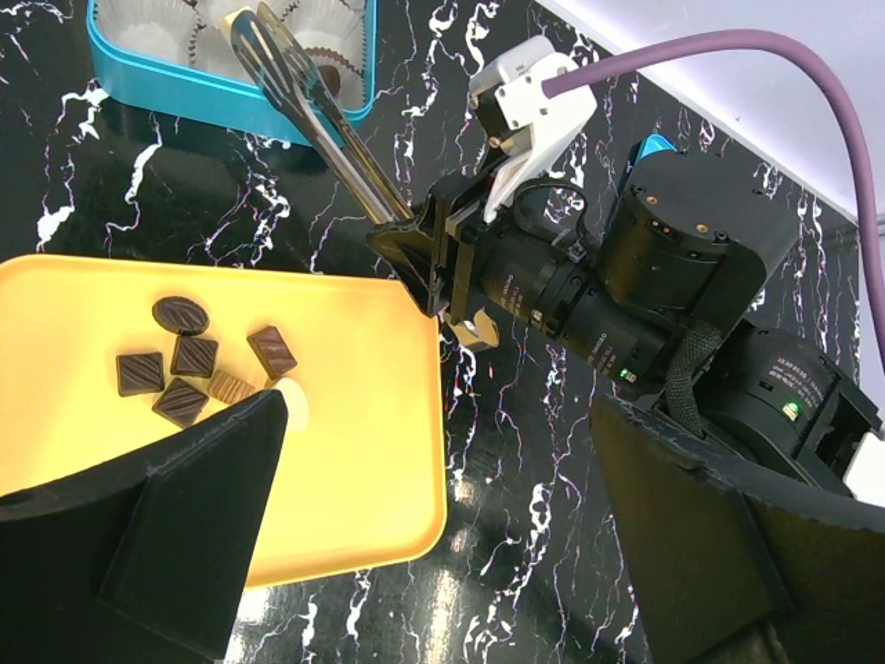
Query: How wide does the ridged brown chocolate near [176, 314] measure in m? Reply in plain English.
Result: Approximately 0.024 metres.
Query: The ridged brown chocolate near [176, 314] or the orange tray: which one is farther away from the camera? Reply in plain English.
Result: That's the orange tray.
Query: Report the depth value at the teal box. Report lengths in m. Reply in plain English.
Result: That's 0.349 metres.
